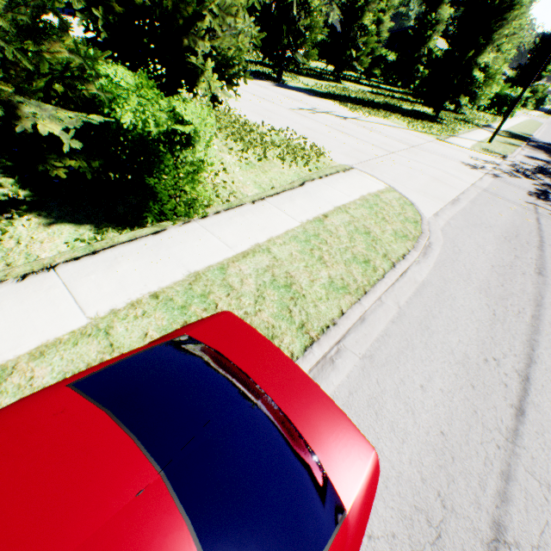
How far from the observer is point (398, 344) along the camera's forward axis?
3.95 meters

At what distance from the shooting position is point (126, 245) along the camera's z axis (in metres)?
4.23

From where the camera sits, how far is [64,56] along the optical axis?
9.46ft

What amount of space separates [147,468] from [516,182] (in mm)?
15823

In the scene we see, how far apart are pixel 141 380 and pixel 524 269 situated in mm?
7958

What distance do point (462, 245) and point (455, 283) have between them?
172 cm

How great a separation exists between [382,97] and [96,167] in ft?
90.8

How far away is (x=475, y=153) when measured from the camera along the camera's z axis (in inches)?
566

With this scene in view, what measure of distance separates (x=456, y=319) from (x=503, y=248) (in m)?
3.73

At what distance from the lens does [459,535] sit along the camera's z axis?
2449 mm

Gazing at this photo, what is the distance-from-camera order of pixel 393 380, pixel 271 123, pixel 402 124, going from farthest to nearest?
pixel 402 124 > pixel 271 123 > pixel 393 380

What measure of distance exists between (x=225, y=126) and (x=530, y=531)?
1129 centimetres

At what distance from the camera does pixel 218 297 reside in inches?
150

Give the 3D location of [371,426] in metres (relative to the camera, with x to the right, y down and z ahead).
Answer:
(1.05, 1.66, 3.02)

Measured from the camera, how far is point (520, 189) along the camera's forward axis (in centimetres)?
1104

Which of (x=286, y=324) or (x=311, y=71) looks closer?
(x=286, y=324)

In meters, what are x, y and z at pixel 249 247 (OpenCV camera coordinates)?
(-0.46, -0.49, 4.78)

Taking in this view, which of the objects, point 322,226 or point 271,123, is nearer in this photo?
point 322,226

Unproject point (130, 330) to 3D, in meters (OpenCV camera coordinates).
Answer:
(-1.68, 0.63, 3.19)

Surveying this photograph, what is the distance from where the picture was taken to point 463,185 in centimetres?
996

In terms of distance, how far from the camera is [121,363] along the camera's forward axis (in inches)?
61.3

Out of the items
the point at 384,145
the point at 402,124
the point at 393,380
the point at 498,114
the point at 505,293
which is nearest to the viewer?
the point at 393,380

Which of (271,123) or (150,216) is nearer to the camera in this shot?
(150,216)
